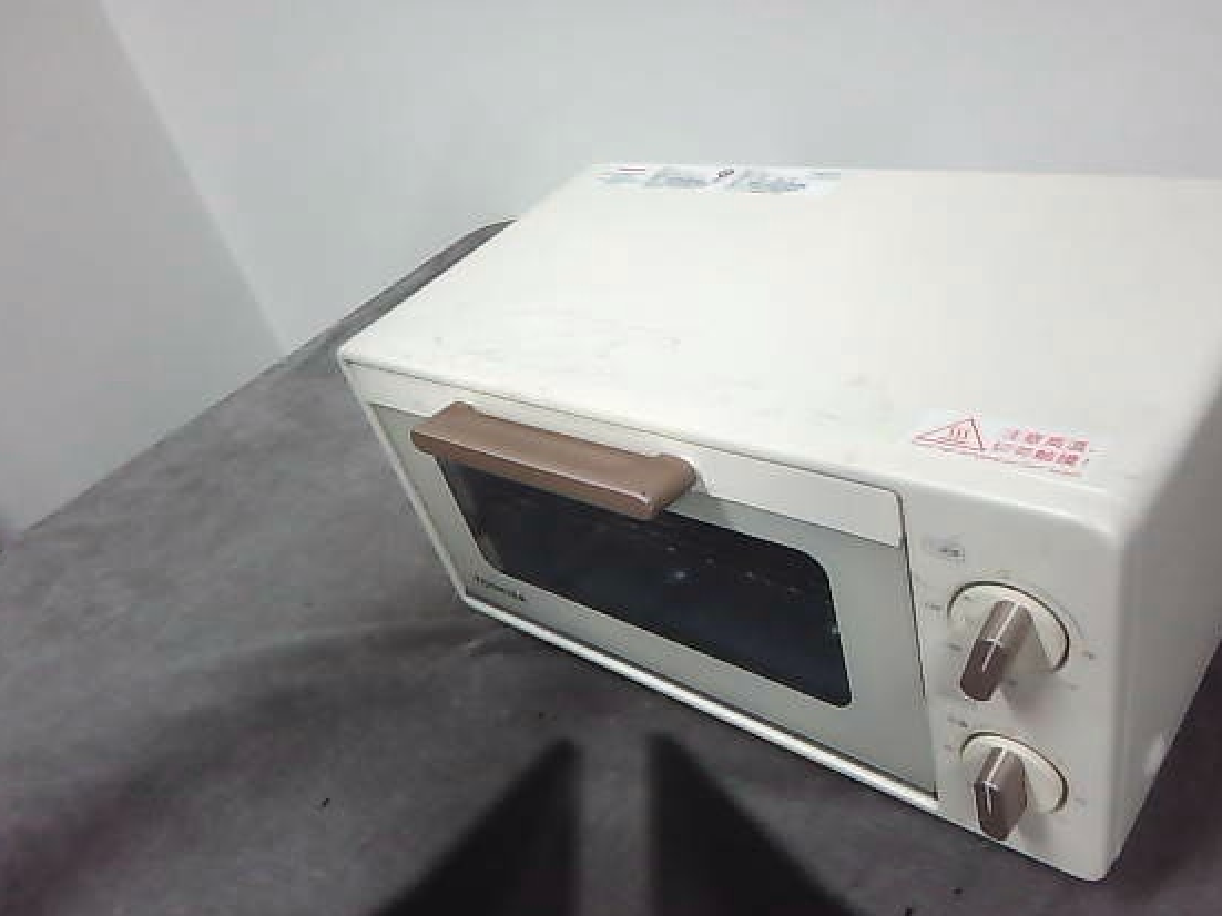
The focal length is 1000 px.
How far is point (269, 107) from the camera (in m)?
1.187
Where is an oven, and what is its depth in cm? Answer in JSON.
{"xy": [834, 380], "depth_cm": 34.7}
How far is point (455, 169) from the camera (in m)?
1.060
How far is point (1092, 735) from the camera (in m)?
0.319
